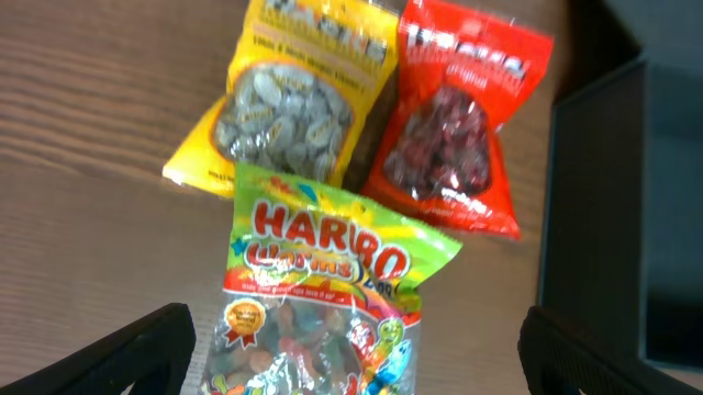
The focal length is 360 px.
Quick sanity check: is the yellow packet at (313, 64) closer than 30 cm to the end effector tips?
Yes
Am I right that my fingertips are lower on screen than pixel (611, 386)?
No.
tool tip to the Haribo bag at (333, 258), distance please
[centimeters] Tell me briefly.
12.7 cm in a straight line.
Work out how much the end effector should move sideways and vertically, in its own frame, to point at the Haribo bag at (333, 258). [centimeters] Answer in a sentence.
It's 1.2 cm to the left and 5.9 cm down in the gripper's frame.
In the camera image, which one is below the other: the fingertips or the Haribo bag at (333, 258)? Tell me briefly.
In the camera image, the fingertips are below the Haribo bag at (333, 258).
